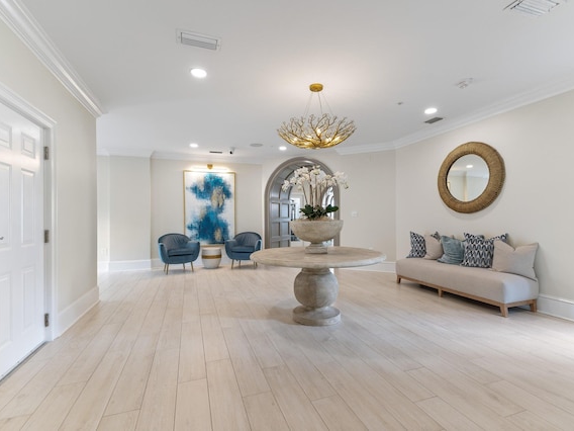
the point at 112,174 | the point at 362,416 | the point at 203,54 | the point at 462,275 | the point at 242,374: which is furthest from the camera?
the point at 112,174

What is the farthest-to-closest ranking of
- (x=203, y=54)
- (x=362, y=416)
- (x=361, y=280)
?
(x=361, y=280), (x=203, y=54), (x=362, y=416)

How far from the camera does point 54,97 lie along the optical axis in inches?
107

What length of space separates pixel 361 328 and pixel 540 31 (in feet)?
9.87

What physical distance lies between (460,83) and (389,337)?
2.85 meters

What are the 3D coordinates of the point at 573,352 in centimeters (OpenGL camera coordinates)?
(239, -114, -236)

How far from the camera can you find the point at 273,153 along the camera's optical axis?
662 cm

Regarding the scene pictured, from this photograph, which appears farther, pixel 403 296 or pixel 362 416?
pixel 403 296

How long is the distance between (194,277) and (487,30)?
5340 mm

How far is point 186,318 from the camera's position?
128 inches

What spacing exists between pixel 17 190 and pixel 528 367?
4.16m

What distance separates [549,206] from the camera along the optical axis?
3.34m

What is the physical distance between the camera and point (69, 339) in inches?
105

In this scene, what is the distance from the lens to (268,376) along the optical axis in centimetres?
203

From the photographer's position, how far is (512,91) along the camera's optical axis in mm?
3430

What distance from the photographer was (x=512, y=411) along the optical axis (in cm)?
164

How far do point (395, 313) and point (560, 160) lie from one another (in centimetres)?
257

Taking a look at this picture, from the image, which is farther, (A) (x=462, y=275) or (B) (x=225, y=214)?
(B) (x=225, y=214)

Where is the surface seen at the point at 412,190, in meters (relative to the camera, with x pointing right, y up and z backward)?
(2.36, 0.47, -5.33)

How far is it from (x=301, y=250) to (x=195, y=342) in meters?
1.47

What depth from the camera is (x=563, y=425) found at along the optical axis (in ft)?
5.01

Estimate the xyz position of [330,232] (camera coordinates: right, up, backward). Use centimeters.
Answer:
(47, -18, -304)

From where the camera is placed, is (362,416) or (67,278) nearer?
(362,416)
